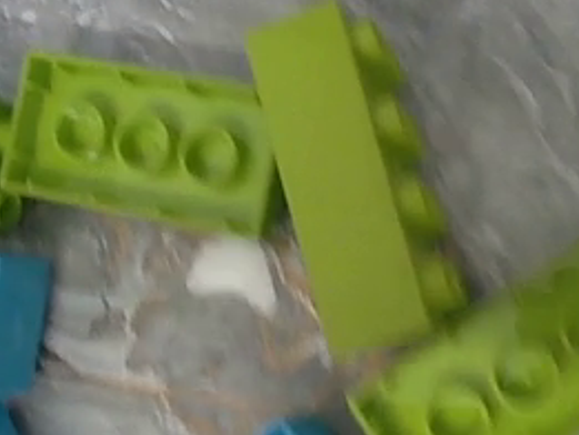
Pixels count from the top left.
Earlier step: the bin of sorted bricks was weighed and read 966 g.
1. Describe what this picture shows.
Several lime green toy building bricks and parts of some blue pieces lie on a grey, marbled surface, with a small white patch between them.
2. What depth would a depth sensor at the camera report for the spot at (380, 309)?
15.2cm.
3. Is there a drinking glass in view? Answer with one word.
No
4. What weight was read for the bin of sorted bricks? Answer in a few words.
966 g
5. Say whether the spot at (247, 300) is located less than 10cm from the camera that shot this. Return a boolean.
False
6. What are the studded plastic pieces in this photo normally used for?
Building things in play
7. farther from camera: the yellow-green bricks at (520, 371) or the spot at (83, 225)?
The spot at (83, 225).
